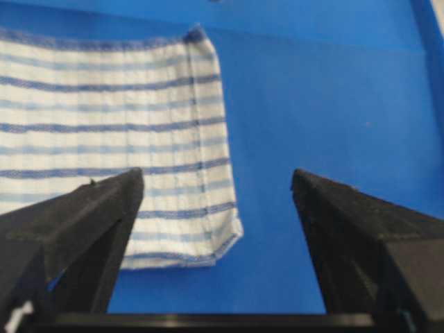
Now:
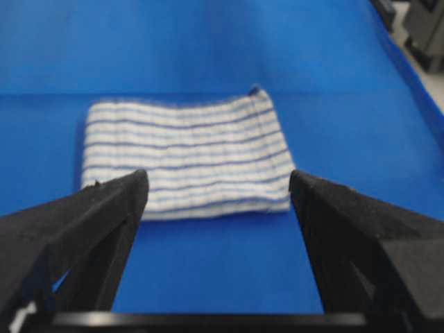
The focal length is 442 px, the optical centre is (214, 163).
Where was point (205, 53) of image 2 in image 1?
out of view
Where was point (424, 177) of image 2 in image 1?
hidden
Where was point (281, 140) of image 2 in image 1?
[222, 139]
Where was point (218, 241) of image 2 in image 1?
hidden
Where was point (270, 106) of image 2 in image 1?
[216, 71]
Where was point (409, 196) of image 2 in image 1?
hidden
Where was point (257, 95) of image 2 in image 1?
[197, 45]
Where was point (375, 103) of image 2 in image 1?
[375, 71]
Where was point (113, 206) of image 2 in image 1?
on the gripper
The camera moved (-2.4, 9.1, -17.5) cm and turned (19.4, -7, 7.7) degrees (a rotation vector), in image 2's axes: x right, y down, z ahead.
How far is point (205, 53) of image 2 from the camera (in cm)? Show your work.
In image 1: out of view, so can't triangulate
Depth: about 53.3 cm
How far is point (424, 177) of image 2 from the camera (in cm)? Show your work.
In image 1: hidden, so can't triangulate
Depth: about 42.3 cm
